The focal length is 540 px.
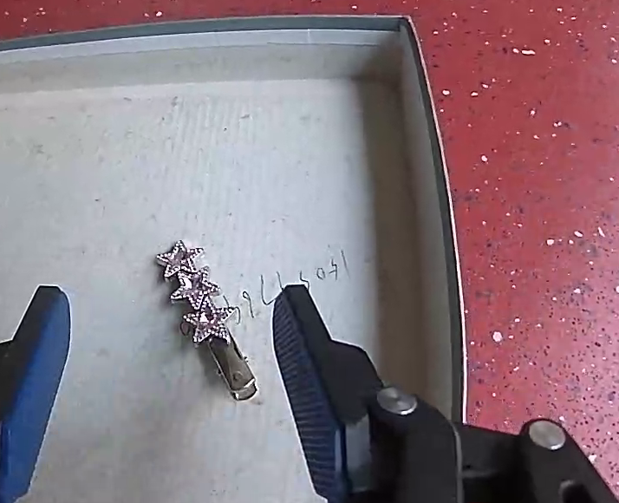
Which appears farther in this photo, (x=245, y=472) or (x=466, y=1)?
(x=466, y=1)

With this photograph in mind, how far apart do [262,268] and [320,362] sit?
100 millimetres

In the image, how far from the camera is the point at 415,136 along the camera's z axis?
20.3 centimetres

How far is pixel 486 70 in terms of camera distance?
24.2 cm

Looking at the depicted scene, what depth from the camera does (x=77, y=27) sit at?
0.898 feet

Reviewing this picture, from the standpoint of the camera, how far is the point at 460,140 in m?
0.223

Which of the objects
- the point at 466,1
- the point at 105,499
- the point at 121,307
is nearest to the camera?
the point at 105,499

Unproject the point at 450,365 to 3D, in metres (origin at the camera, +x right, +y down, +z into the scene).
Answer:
(0.041, 0.033, 0.147)

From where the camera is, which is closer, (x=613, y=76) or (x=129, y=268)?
(x=129, y=268)

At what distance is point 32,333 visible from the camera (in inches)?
3.69

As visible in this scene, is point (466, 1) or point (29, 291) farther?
point (466, 1)

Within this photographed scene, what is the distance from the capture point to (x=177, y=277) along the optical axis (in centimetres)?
18.7

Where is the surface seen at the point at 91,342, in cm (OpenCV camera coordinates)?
(-7.7, 3.5, 18.0)

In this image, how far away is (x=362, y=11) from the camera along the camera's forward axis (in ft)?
0.867

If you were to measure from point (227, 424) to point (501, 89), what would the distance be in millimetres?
188

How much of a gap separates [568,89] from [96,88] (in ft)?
0.778

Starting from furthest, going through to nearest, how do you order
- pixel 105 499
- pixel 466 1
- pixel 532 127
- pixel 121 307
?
pixel 466 1
pixel 532 127
pixel 121 307
pixel 105 499

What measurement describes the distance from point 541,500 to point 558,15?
27.6cm

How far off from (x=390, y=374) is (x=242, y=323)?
54 mm

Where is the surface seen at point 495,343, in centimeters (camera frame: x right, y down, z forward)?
(6.8, 3.4, 18.3)

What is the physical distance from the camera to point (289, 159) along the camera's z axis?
0.711 feet

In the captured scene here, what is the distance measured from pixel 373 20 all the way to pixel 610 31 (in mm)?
160

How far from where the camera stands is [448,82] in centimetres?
23.9
